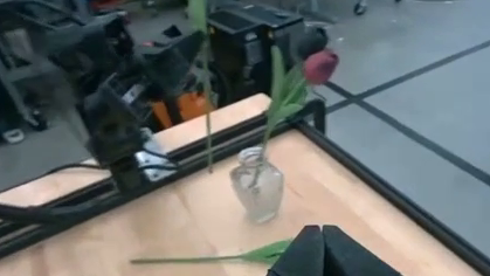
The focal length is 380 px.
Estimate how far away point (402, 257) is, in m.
0.578
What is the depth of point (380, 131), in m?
2.286
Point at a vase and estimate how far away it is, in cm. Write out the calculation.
Location: (255, 176)
Opposite edges: (236, 194), (281, 172)
Apparent size = √((281 − 236)² + (194 − 172)²) = 50 px
Real size ≈ 8.1 cm
Distance from the camera = focal length × real size / apparent size = 380 × 8.1 / 50 = 61.6 cm
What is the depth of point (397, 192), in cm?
66.3
